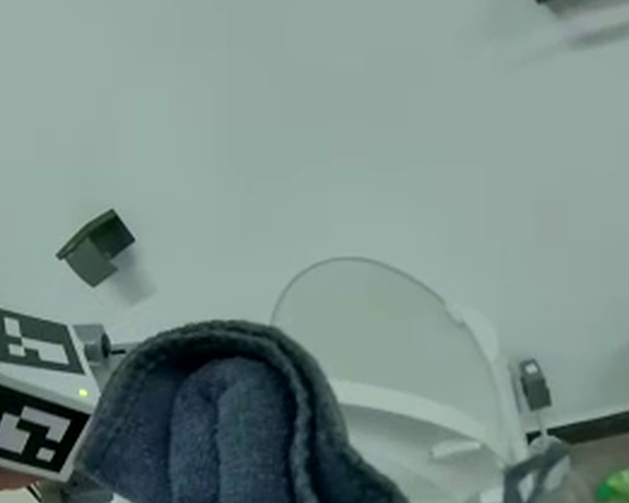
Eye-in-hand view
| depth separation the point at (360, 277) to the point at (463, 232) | 235 millimetres |
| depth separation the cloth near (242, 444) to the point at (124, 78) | 663 millimetres |
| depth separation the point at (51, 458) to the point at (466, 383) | 325 millimetres |
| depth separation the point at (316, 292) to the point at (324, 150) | 217 millimetres |
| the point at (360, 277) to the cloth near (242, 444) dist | 430 millimetres |
